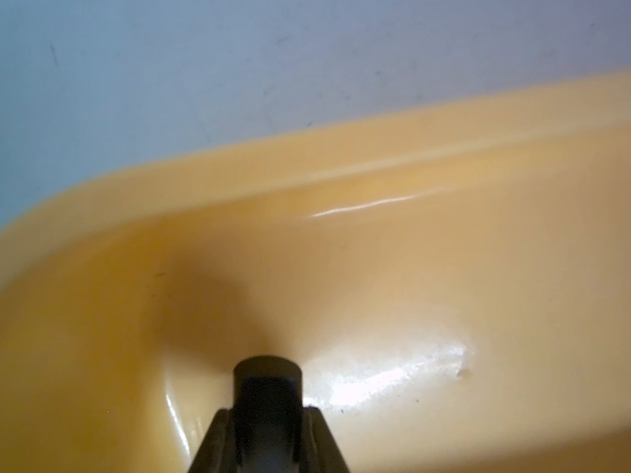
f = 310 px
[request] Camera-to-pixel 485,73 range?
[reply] 9.9 cm.
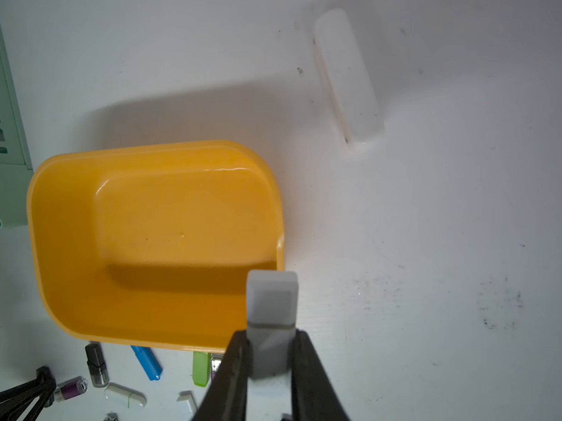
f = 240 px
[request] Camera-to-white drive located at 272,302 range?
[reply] 8.4 cm.
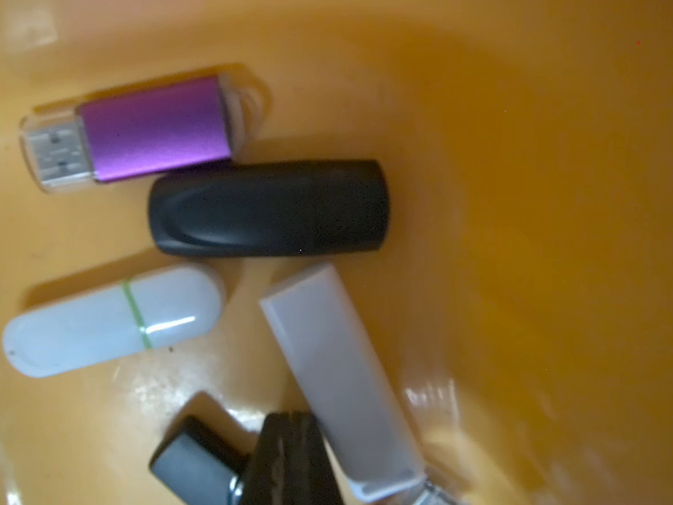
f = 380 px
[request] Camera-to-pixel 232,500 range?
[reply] 9.9 cm.
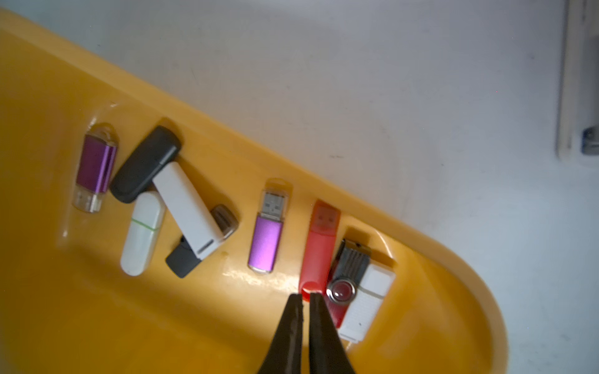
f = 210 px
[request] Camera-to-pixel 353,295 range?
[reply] 13.1 cm.
